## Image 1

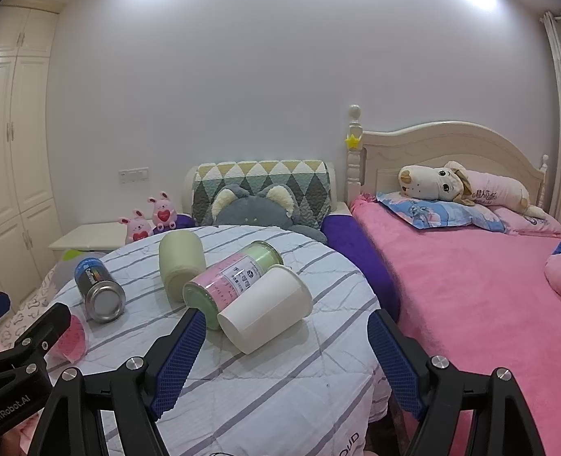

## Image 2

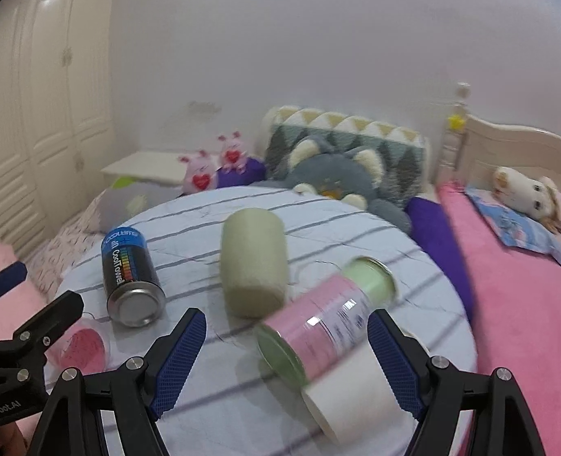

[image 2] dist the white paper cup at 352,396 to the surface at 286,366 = 59 millimeters
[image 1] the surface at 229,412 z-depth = 172 millimeters
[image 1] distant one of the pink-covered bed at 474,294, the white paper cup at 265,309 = The pink-covered bed
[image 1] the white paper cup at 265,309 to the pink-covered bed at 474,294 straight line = 604 millimeters
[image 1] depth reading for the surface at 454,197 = 1007 millimeters
